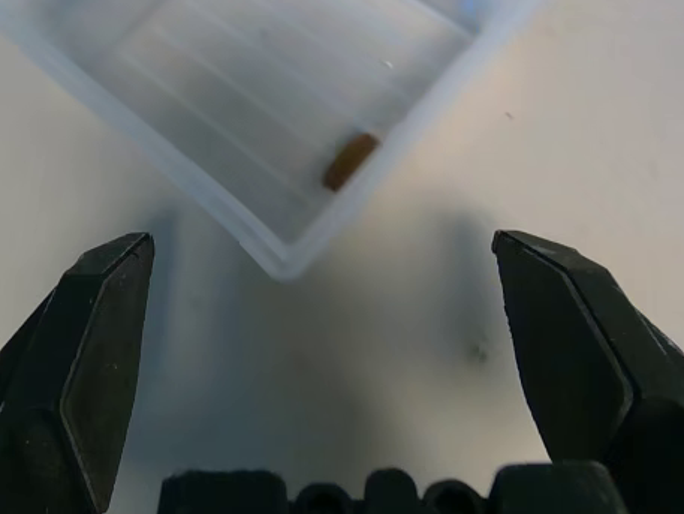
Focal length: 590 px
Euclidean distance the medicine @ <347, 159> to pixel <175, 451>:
8.8 centimeters
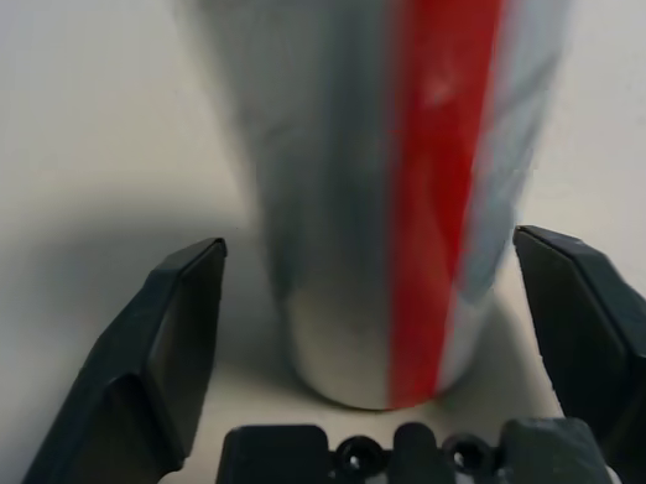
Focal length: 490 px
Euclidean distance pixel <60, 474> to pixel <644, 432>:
8.5 centimeters
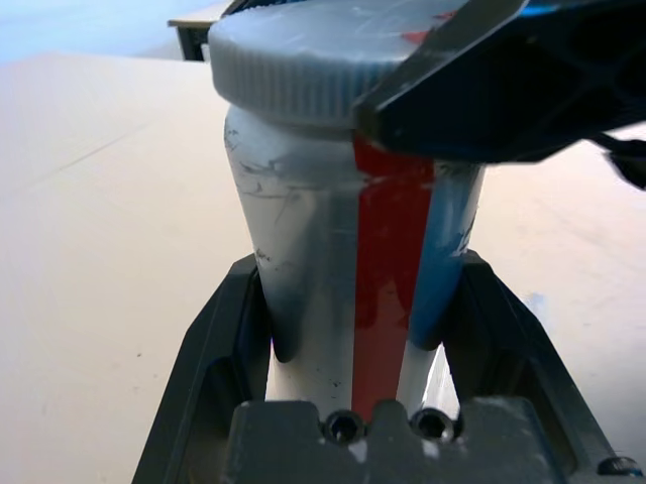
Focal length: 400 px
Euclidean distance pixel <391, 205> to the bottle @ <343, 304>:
2.3 centimeters
